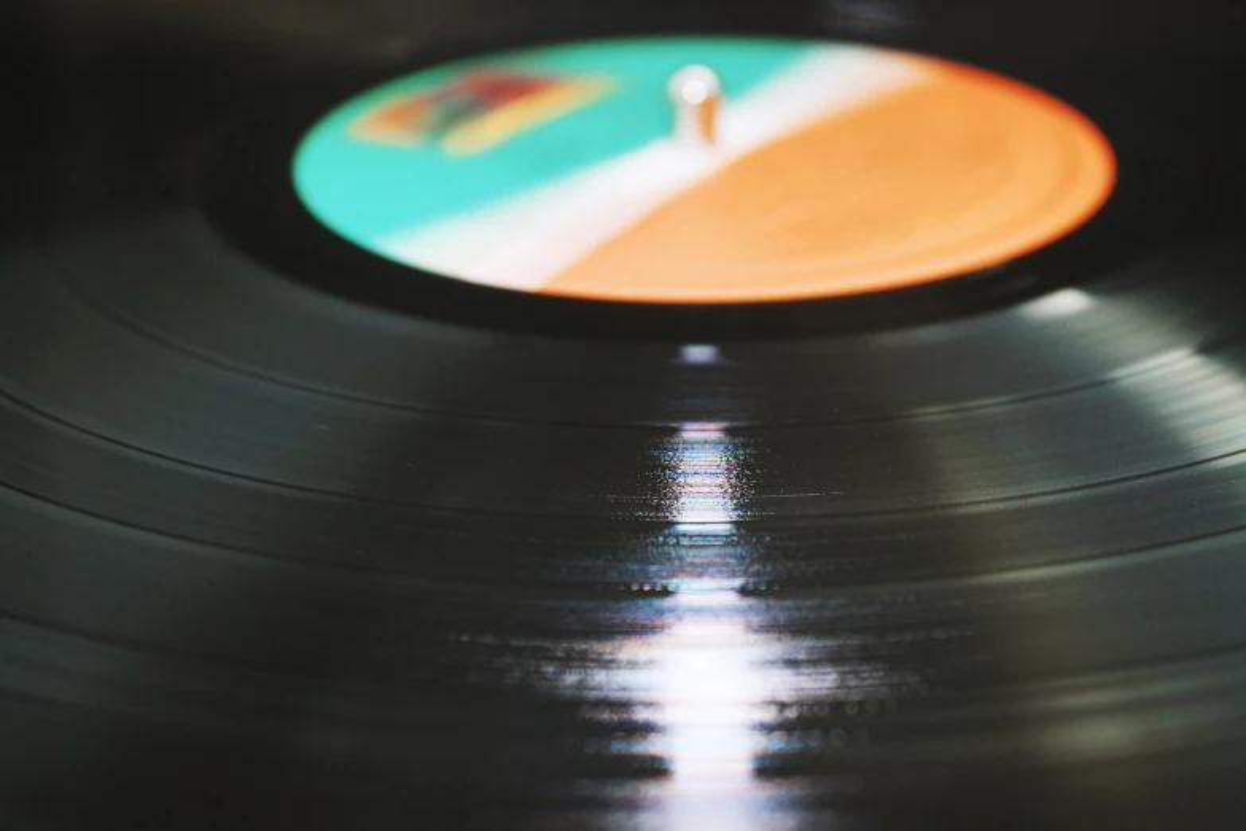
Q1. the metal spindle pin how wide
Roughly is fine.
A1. 6 mm

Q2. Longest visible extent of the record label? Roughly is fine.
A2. 100 mm

